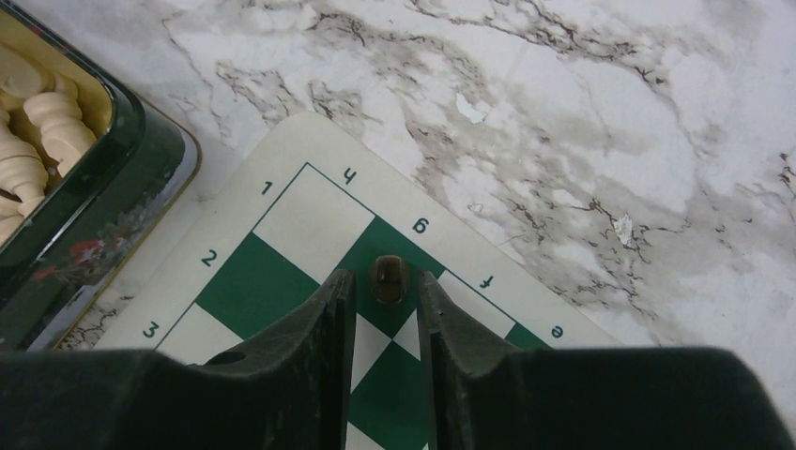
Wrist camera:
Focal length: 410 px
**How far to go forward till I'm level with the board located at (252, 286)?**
0.3 inches

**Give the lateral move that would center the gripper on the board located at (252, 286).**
Left by 2.2 inches

